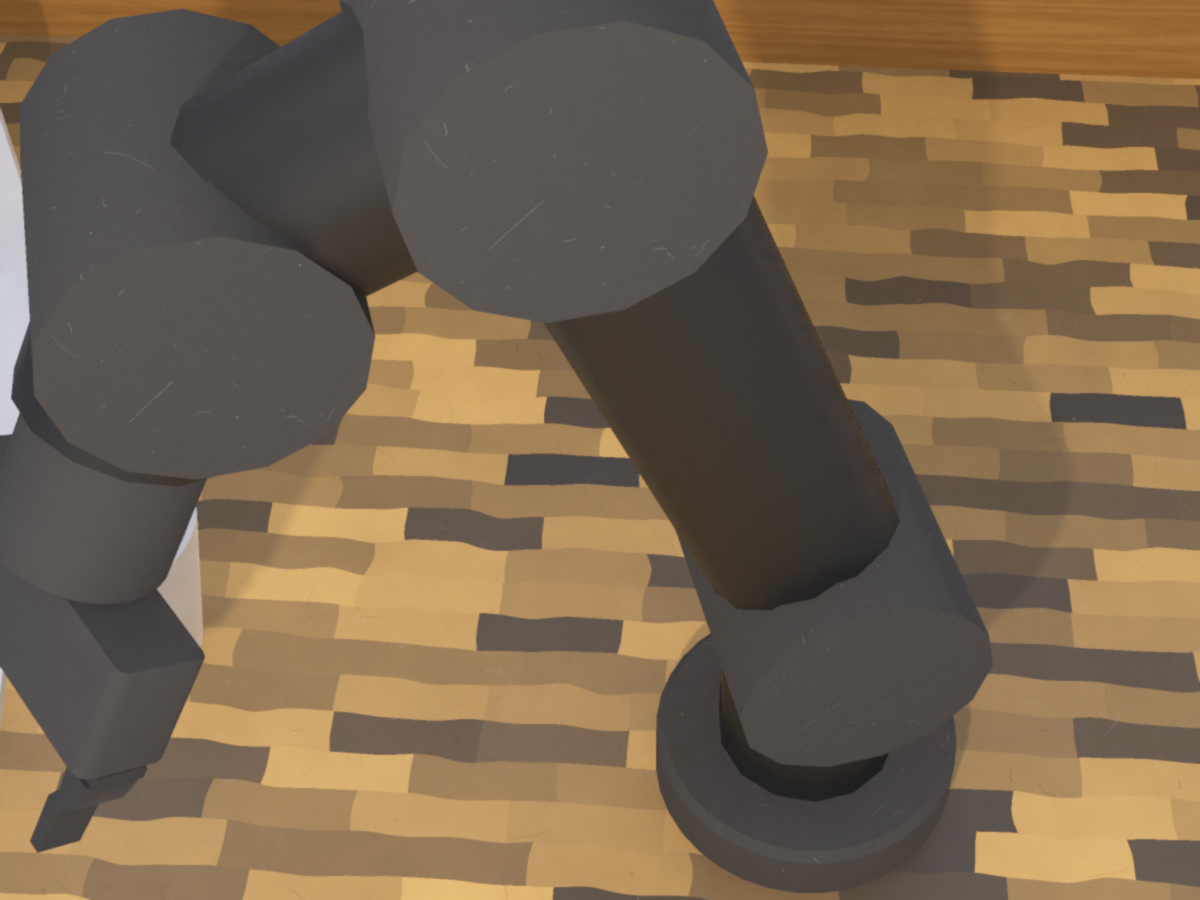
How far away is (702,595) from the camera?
2.544ft

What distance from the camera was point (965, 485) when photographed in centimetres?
100.4

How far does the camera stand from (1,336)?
42.46 inches

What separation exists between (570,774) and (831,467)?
0.276 meters

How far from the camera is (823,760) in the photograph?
2.562ft

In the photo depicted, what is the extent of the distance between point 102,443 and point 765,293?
216mm

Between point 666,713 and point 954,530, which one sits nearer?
point 666,713

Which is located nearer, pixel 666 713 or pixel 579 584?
pixel 666 713

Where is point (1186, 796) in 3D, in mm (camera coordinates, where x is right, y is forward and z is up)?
(272, 879, -161)

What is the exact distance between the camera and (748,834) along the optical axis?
0.831 metres

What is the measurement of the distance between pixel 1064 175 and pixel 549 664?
0.474 metres

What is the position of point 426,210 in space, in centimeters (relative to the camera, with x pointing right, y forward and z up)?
(-4.7, 51.1, 6.4)

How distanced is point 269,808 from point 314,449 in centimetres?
22.1

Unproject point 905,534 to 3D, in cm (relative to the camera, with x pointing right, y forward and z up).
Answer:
(12.0, 74.3, -3.3)

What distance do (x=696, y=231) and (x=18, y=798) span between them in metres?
0.512

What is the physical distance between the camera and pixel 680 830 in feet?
2.845

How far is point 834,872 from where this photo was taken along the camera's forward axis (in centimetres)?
83.3

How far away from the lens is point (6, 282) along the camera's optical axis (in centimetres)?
110.7

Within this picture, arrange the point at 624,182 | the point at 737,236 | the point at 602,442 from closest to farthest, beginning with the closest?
1. the point at 624,182
2. the point at 737,236
3. the point at 602,442

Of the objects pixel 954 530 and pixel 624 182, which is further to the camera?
pixel 954 530

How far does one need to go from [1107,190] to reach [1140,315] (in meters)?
0.107

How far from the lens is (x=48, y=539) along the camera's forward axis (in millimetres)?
646

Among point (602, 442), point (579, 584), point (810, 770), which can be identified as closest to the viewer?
point (810, 770)
